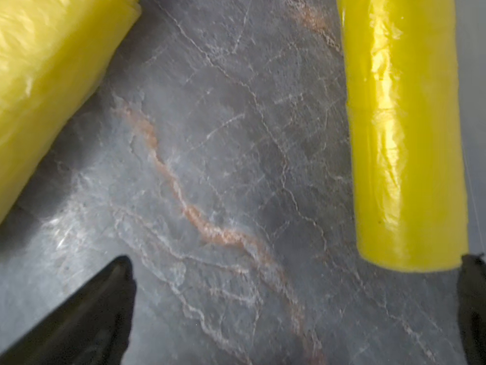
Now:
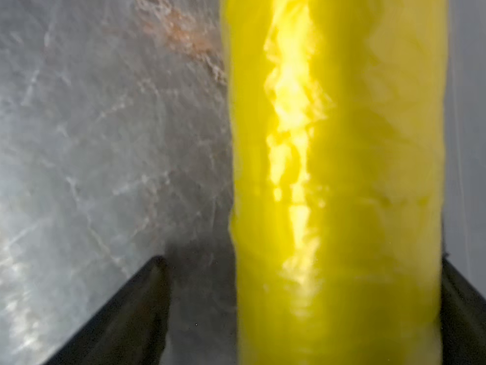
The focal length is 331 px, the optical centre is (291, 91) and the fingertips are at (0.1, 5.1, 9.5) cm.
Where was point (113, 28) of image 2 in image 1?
[276, 14]
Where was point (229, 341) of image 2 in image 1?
[334, 195]
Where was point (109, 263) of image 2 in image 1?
[271, 141]
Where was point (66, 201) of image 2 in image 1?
[251, 105]
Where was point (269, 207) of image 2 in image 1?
[372, 84]
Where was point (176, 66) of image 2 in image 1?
[307, 35]
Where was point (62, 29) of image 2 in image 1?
[252, 15]
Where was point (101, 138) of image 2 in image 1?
[269, 72]
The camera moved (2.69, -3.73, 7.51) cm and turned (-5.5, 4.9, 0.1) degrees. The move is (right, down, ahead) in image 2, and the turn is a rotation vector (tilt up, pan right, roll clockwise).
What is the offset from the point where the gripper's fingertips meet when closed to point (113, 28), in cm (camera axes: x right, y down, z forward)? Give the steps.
Match in image 1: (276, 14)
Lens distortion: small
With the camera's turn undone = (276, 14) rotated by (5.5, -4.9, -0.1) degrees = (246, -21)
Shift in x = 246 - 113 = 133 px
Pixels from centre = 246 - 291 = -45 px
Depth = (focal length * move right - pixels from centre * move ahead) / shift = (331 * 2.69 - (-45) * 7.51) / 133 = (890.39 - (-337.95)) / 133 = 1228.34 / 133 = 9.2 cm
Right of the camera = (x - centre x) * depth / focal length = (113 - 291) * 9.2 / 331 = -4.9 cm
Down from the camera = (y - centre y) * depth / focal length = (28 - 91) * 9.2 / 331 = -1.8 cm
From the fingertips = (right, down, depth) - fingertips = (-4.9, -1.8, 9.2) - (0.1, 5.1, 9.5) = (-5.0, -6.9, -0.3) cm
Between the fingers? no
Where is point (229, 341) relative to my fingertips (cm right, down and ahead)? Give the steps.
Match in image 1: (334, 195)
Lens distortion: small
With the camera's turn undone = (334, 195) rotated by (5.5, -4.9, -0.1) degrees = (305, 160)
Shift in y = 160 - 341 = -181 px
Pixels from centre = 160 - 91 = 69 px
Depth = (focal length * move down - pixels from centre * move ahead) / shift = (331 * (-3.73) - 69 * 7.51) / (-181) = (-1234.63 - 518.19) / (-181) = -1752.82 / (-181) = 9.7 cm
Right of the camera ~ -1.8 cm
Down from the camera ~ 6.8 cm
From the fingertips = (right, down, depth) - fingertips = (-1.8, 6.8, 9.7) - (0.1, 5.1, 9.5) = (-1.9, 1.7, 0.2) cm
Between the fingers? maybe
